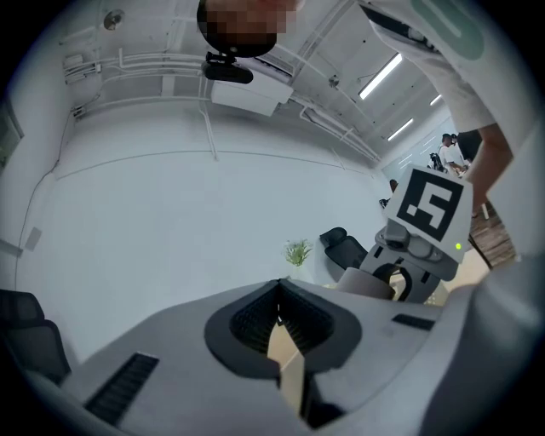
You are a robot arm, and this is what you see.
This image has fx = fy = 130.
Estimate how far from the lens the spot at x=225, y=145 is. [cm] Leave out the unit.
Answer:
127.5
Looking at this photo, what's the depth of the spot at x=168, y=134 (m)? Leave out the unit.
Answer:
1.001
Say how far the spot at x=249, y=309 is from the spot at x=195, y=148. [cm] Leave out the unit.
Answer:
147.4
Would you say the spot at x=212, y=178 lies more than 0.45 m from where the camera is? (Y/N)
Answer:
Y
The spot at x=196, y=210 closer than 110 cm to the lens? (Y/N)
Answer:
Y
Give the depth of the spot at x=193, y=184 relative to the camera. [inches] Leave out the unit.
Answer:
37.1
